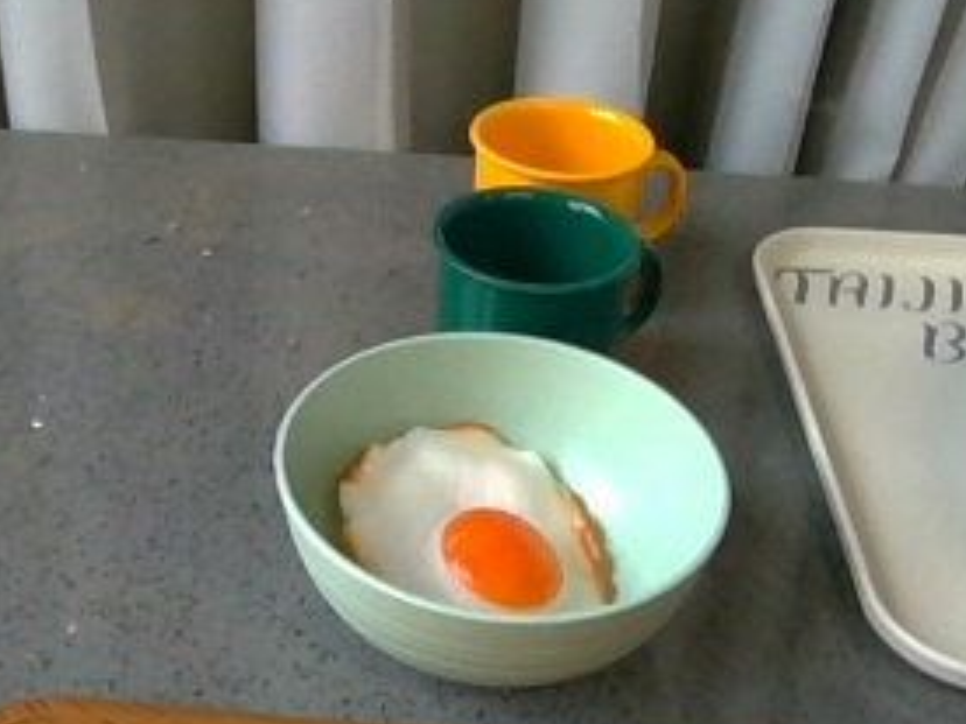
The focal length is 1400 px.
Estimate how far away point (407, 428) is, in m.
0.461
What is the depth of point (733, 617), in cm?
43.4
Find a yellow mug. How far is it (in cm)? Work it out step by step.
Location: (579, 145)
Opposite edges: (475, 125), (689, 190)
Apparent size = sqrt((689 - 475)**2 + (190 - 125)**2) = 224 px
Actual size ~ 9.7 cm
Depth = focal length * actual size / apparent size = 1400 * 9.7 / 224 = 60.6 cm
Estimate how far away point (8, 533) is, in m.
0.461
